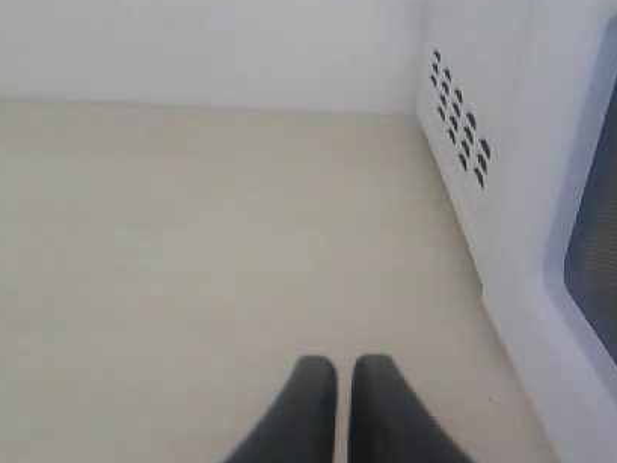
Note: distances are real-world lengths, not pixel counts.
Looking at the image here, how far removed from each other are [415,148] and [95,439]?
14.51 inches

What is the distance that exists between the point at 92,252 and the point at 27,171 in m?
0.120

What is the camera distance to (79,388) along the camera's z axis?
374 millimetres

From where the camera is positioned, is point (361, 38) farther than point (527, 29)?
Yes

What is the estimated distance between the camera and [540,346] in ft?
1.192

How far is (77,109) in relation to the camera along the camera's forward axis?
647 mm

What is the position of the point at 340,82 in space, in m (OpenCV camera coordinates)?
(0.028, -0.129, 0.641)

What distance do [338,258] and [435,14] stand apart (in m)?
0.232

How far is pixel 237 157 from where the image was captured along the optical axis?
59.1cm

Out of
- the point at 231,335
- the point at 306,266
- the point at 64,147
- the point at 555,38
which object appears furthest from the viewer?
the point at 64,147

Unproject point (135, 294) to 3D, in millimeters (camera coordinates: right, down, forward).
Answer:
(-100, 37, 437)

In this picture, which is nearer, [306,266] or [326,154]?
[306,266]

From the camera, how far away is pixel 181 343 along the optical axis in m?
0.404

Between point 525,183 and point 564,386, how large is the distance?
0.102 meters

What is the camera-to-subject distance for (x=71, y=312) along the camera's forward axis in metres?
0.422

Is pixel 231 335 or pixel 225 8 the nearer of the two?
pixel 231 335

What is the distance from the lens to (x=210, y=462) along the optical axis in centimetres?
33.7

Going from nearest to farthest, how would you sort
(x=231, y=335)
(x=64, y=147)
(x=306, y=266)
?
(x=231, y=335) < (x=306, y=266) < (x=64, y=147)

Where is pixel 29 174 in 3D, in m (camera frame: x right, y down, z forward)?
(-0.200, -0.041, 0.551)

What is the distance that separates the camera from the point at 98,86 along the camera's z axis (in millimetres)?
637

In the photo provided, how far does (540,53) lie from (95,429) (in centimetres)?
27.4

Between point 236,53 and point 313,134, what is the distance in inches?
3.61

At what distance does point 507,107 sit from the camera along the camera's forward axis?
1.307 ft
